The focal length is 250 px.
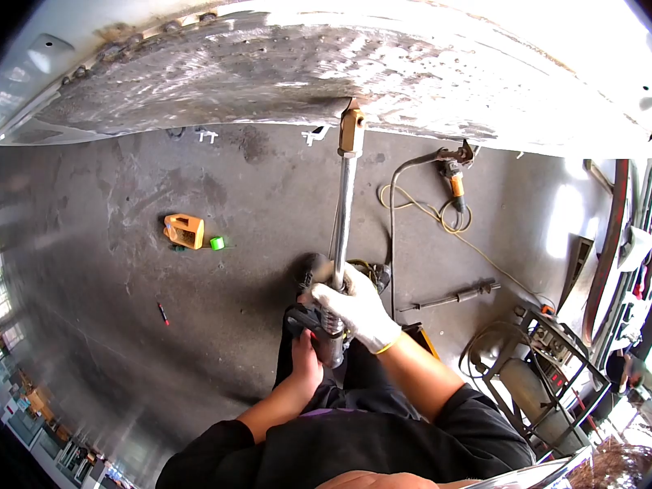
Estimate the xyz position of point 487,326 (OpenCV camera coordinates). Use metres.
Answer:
(1.103, 0.558, 1.378)

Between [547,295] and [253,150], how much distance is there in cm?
214.4

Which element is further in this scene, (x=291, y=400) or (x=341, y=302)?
(x=291, y=400)

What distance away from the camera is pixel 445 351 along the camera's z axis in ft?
4.655

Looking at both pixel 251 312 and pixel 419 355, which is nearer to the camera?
pixel 419 355

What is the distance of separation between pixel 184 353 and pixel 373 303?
154.5cm

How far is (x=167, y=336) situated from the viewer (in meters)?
1.347

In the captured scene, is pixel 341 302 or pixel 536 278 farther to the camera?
pixel 536 278

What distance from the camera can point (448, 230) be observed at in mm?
1172

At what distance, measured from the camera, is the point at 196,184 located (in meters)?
1.133

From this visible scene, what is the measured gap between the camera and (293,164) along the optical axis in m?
1.108

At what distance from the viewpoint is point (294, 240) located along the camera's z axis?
1.189 metres

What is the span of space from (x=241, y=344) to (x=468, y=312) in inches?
54.78

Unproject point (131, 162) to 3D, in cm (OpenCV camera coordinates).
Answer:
(-118.3, -50.7, 110.7)

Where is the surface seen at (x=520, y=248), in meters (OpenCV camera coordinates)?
(1.183, 0.016, 1.183)

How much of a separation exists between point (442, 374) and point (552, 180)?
1540 mm

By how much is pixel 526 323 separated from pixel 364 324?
62.11 inches

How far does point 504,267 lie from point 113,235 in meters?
2.535

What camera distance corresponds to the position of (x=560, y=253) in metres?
1.205

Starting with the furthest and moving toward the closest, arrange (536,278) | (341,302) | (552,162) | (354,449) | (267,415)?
(536,278) → (552,162) → (267,415) → (341,302) → (354,449)

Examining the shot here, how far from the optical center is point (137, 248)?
1.238m

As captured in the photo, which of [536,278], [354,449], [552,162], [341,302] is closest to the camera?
[354,449]

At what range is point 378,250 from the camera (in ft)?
3.975
